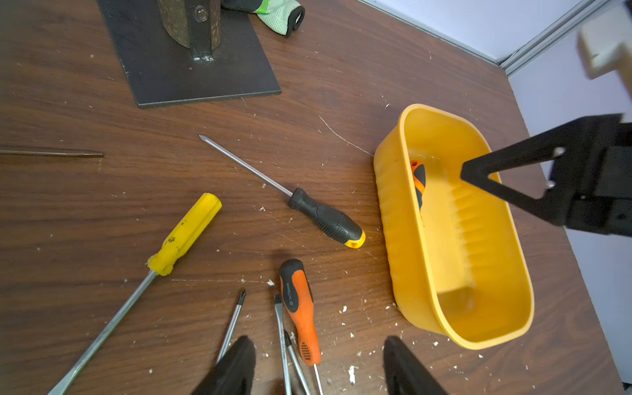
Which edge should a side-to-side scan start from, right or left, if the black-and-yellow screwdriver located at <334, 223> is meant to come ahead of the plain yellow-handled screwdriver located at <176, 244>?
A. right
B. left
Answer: A.
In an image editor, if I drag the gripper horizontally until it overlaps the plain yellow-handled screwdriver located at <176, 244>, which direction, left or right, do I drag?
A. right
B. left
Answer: B.
